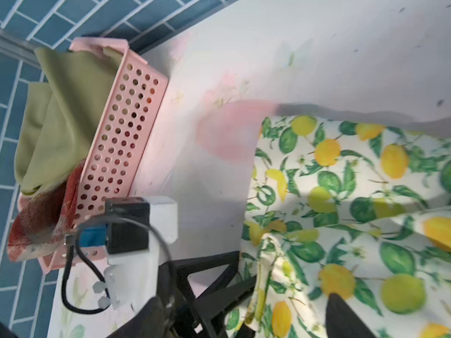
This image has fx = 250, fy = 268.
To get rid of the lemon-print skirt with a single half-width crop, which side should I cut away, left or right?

right

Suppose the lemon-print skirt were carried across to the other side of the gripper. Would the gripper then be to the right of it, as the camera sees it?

yes

